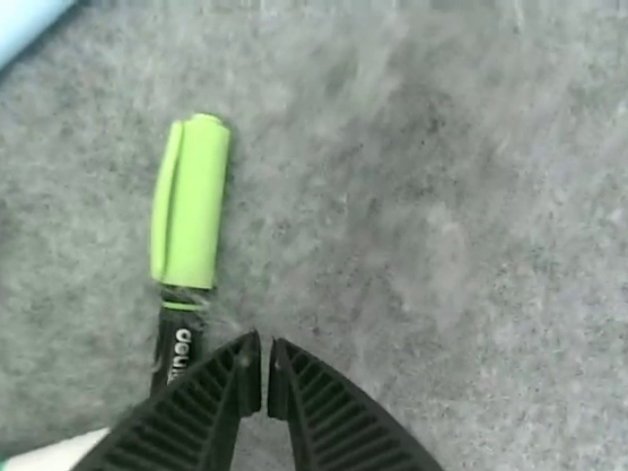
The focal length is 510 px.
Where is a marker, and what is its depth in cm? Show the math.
Position in the image: (193, 169)
Edges: (151, 250), (215, 257)
Apparent size = sqrt((215 - 151)^2 + (257 - 250)^2) = 64 px
Actual size: about 1.5 cm
Distance from the camera = focal length * actual size / apparent size = 510 * 1.5 / 64 = 12.0 cm
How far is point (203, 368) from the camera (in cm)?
11.3
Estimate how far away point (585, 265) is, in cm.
15.8
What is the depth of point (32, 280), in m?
0.118
